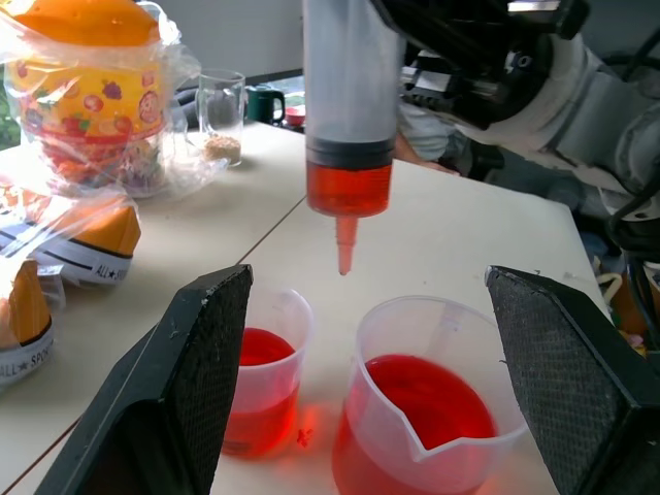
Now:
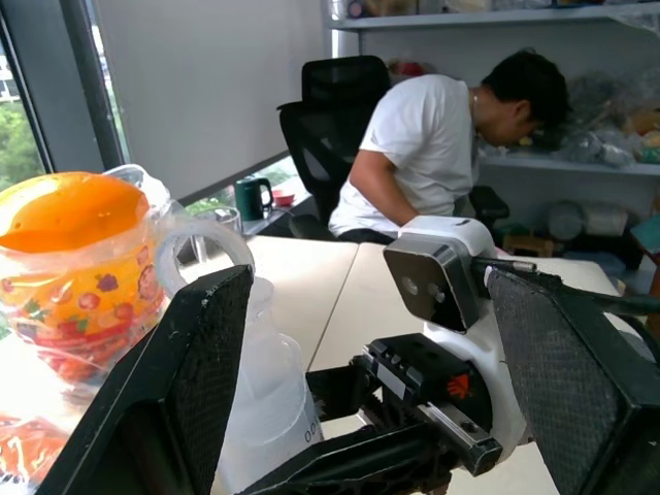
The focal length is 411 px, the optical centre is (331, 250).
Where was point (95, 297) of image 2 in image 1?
[99, 101]
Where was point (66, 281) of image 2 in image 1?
[75, 75]
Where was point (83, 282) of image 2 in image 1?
[90, 81]
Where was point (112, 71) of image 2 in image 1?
out of view
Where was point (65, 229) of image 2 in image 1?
[81, 25]
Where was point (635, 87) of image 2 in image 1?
out of view
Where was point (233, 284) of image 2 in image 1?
on the gripper
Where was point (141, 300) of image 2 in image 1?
[140, 121]
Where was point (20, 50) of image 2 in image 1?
out of view
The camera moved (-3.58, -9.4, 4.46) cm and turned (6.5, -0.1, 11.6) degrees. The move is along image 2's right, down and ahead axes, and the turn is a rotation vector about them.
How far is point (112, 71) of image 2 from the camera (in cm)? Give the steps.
Match in image 1: out of view, so can't triangulate
Depth by eye ~ 88.1 cm
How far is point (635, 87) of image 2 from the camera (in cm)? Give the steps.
Match in image 1: out of view, so can't triangulate
Depth by eye ~ 126.2 cm
